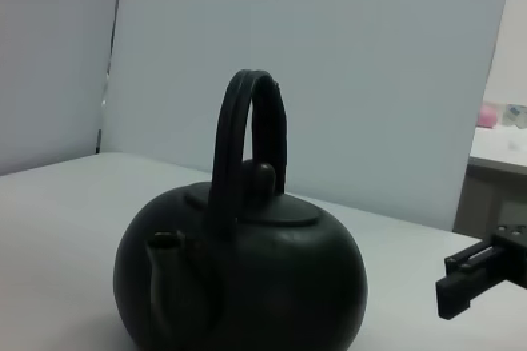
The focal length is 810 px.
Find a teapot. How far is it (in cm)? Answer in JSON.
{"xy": [239, 279], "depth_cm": 37.1}
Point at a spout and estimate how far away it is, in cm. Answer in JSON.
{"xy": [180, 307], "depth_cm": 35.8}
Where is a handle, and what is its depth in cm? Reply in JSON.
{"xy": [254, 87], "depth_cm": 39.7}
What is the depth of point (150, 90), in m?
0.910
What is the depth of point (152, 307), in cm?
36.1
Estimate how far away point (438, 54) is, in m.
0.797
